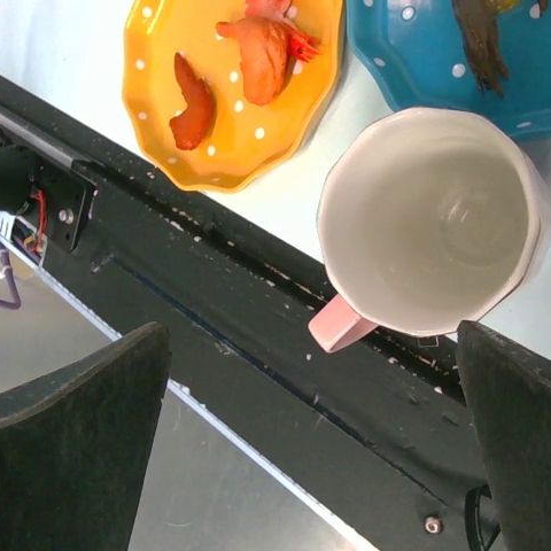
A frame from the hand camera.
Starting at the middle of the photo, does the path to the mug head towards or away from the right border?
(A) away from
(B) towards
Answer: B
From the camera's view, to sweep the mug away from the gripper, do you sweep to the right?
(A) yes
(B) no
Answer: A
